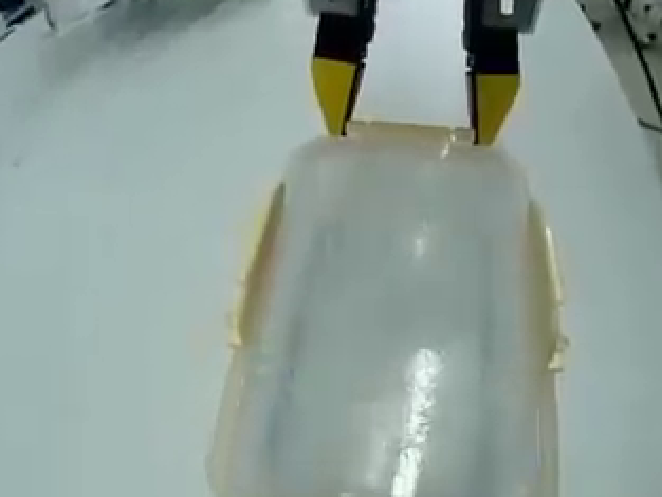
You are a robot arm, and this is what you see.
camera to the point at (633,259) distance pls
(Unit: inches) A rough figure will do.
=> Around 10in.
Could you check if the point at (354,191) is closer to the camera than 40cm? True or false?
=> True.
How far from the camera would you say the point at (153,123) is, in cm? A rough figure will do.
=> Around 38cm.
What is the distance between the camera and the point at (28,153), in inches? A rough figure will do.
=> Around 16in.
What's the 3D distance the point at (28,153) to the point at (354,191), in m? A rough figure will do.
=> Around 0.39m.
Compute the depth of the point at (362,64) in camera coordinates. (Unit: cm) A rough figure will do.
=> Around 20cm.
